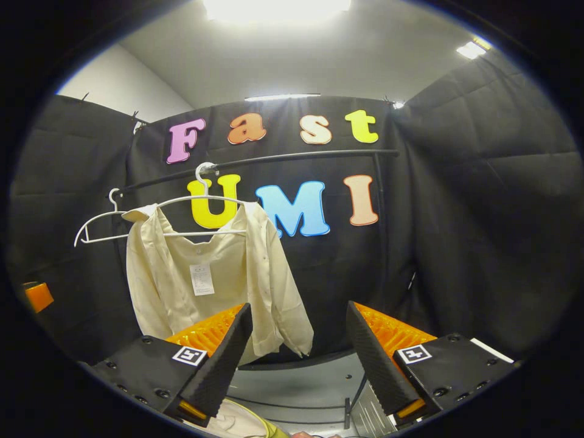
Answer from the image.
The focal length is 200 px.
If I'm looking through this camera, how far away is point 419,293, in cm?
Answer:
The camera is 84.3 centimetres from point 419,293.
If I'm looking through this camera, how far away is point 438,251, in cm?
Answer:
The camera is 72.1 centimetres from point 438,251.
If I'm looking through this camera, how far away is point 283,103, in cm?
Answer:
The camera is 99.5 centimetres from point 283,103.
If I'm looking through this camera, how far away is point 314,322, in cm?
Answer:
The camera is 101.1 centimetres from point 314,322.
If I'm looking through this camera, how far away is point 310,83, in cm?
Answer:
The camera is 181.5 centimetres from point 310,83.
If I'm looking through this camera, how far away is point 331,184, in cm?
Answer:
The camera is 98.2 centimetres from point 331,184.
